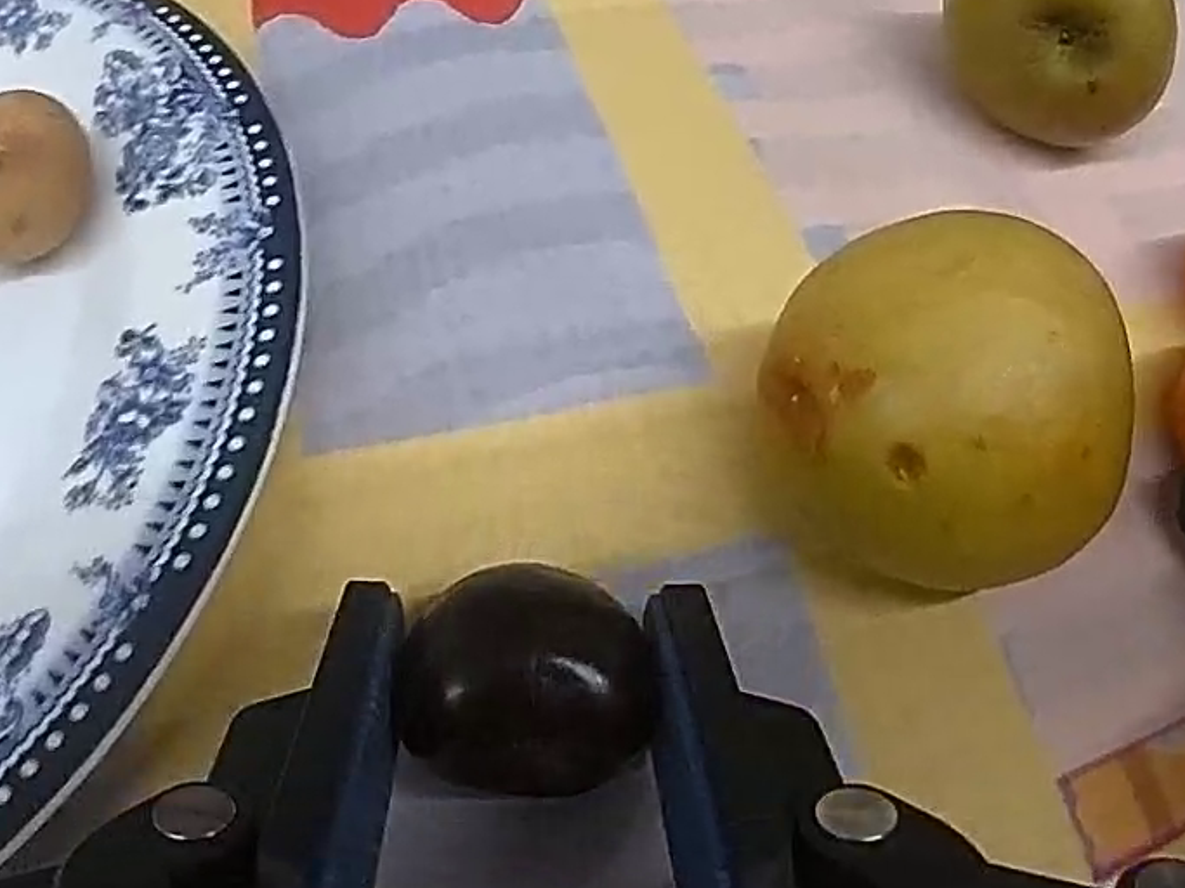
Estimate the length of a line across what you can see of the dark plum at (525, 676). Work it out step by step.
Physical size ≈ 2.5 cm
Edge pixels: (525, 564), (525, 795)
Size in the image = 795 - 564 = 231 px
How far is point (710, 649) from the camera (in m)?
0.10
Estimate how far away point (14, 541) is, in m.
0.12
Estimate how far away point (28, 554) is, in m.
0.12
